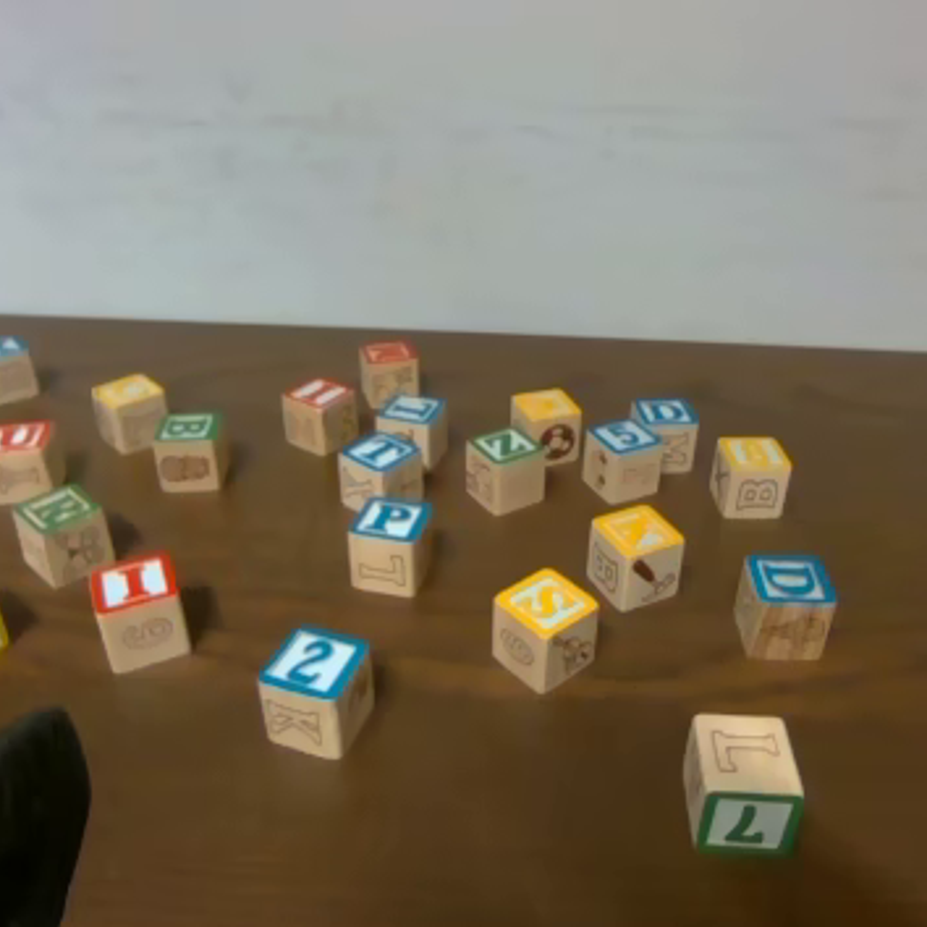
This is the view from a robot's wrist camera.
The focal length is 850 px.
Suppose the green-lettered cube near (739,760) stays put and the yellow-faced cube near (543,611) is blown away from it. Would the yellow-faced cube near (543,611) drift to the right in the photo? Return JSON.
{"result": "no"}
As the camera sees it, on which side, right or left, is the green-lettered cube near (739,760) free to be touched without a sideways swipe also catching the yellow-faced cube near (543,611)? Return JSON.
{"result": "right"}
